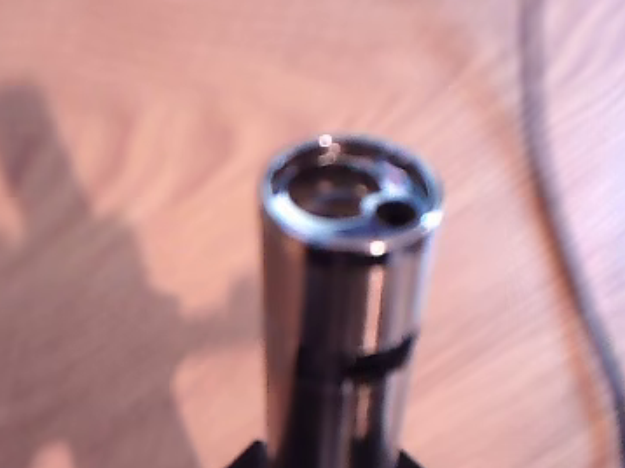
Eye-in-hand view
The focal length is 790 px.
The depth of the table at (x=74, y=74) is 8.0 inches.
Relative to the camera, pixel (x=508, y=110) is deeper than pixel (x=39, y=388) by 3.6 inches.
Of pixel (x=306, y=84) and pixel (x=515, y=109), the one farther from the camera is pixel (x=515, y=109).
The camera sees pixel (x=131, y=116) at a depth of 8.3 inches.
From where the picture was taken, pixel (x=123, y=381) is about 7.8 inches away.
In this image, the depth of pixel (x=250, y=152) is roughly 8.9 inches.
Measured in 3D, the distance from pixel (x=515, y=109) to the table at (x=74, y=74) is 6.0 inches.
